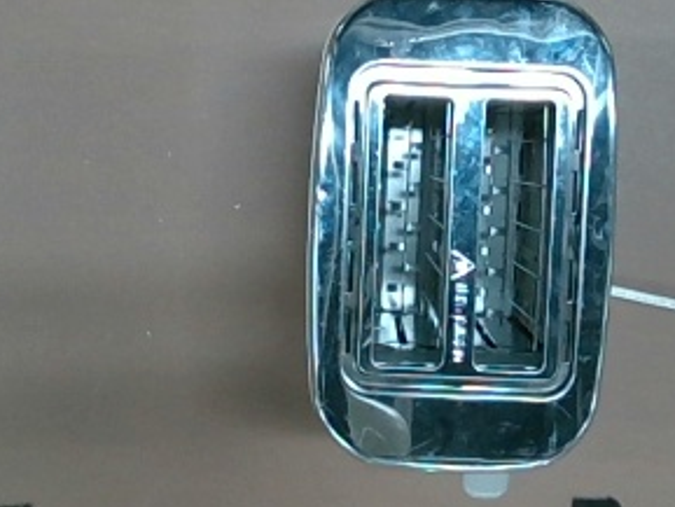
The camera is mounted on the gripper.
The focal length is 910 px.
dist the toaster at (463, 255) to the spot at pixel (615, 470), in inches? around 11 in
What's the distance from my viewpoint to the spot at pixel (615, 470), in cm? around 66 cm
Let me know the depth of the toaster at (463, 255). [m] around 0.47 m
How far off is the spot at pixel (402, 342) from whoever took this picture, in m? around 0.50 m
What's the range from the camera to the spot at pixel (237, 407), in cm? around 66 cm
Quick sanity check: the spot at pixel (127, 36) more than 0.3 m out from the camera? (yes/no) yes
